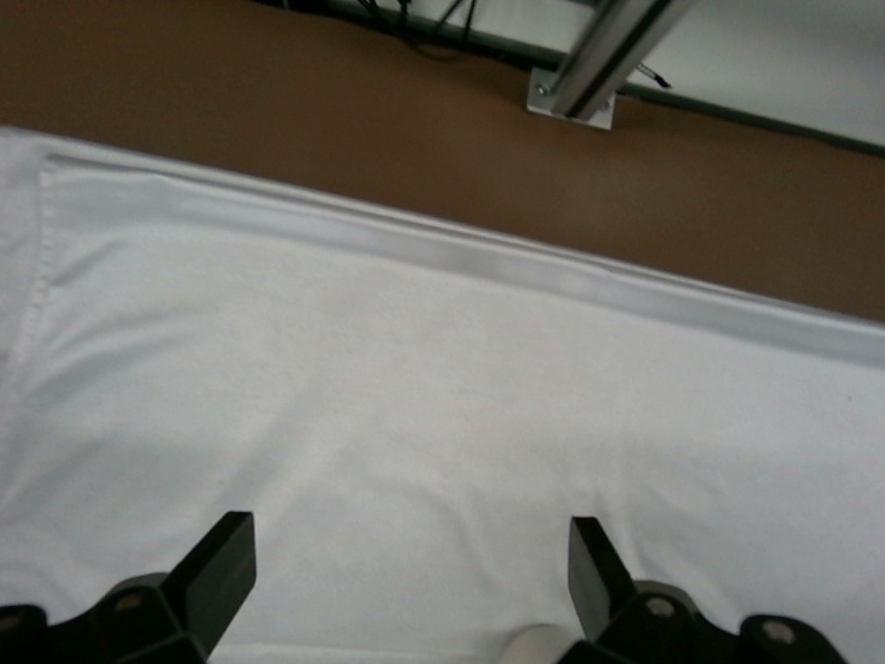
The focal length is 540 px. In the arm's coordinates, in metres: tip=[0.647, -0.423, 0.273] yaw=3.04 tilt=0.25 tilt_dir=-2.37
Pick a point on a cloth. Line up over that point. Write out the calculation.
Cloth: pixel (415, 388)
Spot straight below the gripper: (381, 449)
Gap right in the picture ≈ 0.029 m
Gap up in the picture ≈ 0.049 m
Picture right, in the arm's axes = (cos(yaw), sin(yaw)) = (cos(3.04), sin(3.04)) = (-0.995, 0.101)
Picture up, in the arm's axes = (-sin(yaw), cos(yaw)) = (-0.101, -0.995)
Move = gap right * picture right + gap up * picture up = 0.029 * (-0.995, 0.101) + 0.049 * (-0.101, -0.995) = (-0.034, -0.046) m
Target = tip + move = (0.647, -0.423) + (-0.034, -0.046) = (0.613, -0.469) m
Length of the move = sqrt((-0.034)^2 + (-0.046)^2) = 0.057 m
Lined up before the move (within 0.02 m)? 0.057 >= 0.02, so no
